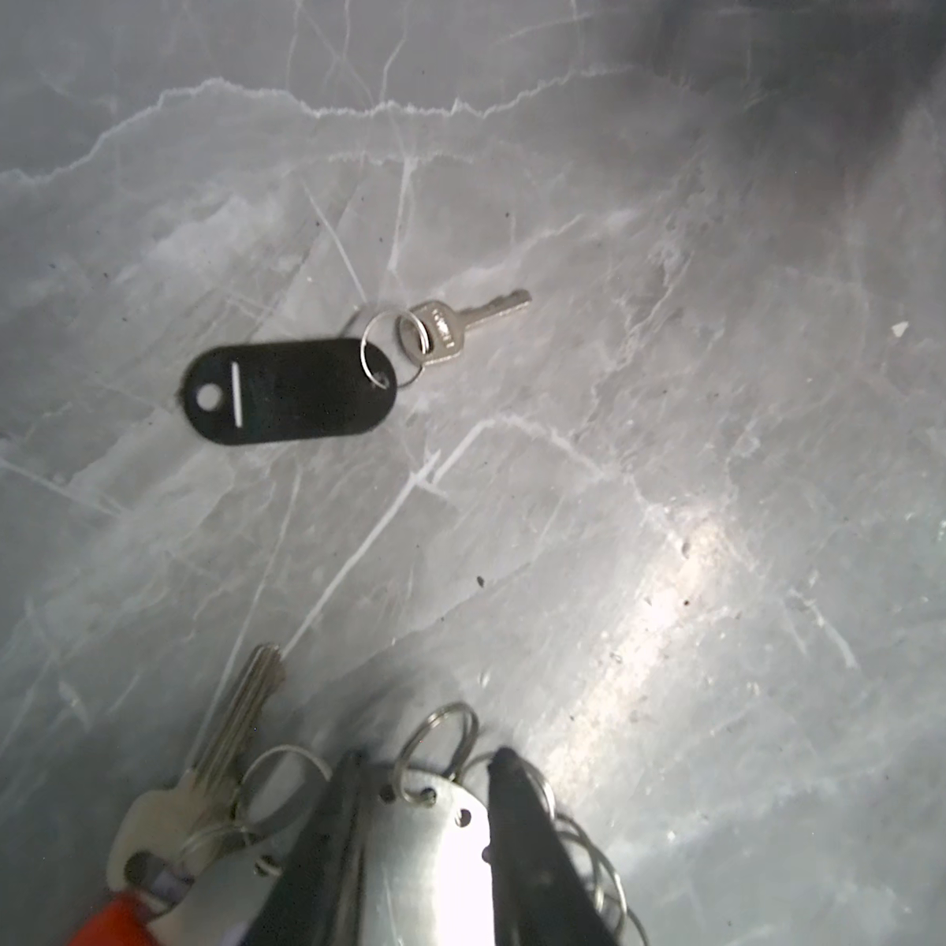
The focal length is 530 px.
**Question:** So in this frame, is the gripper off to the left or the right of the black tag seen at (292,400)?
**Answer:** right

**Question:** To place the black tag seen at (292,400) at the small metal key seen at (463,324), which direction across the image would it travel, left or right?
**Answer:** right

